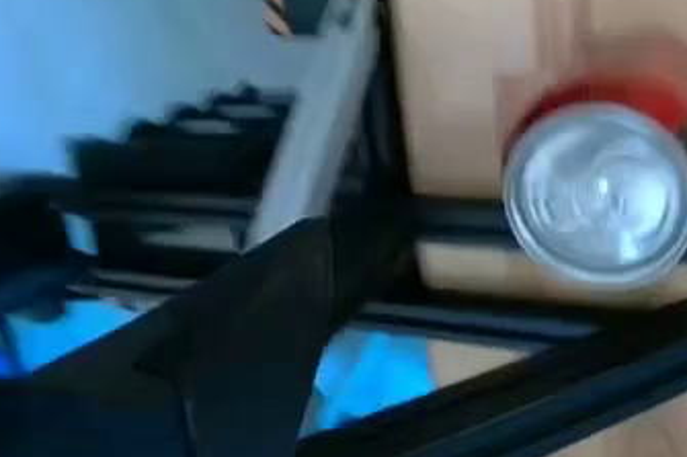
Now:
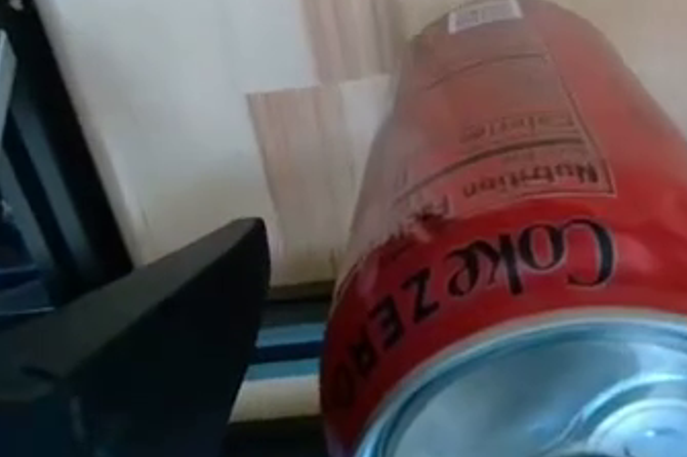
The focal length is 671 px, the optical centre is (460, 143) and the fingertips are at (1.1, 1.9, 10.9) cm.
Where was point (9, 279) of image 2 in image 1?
[346, 172]
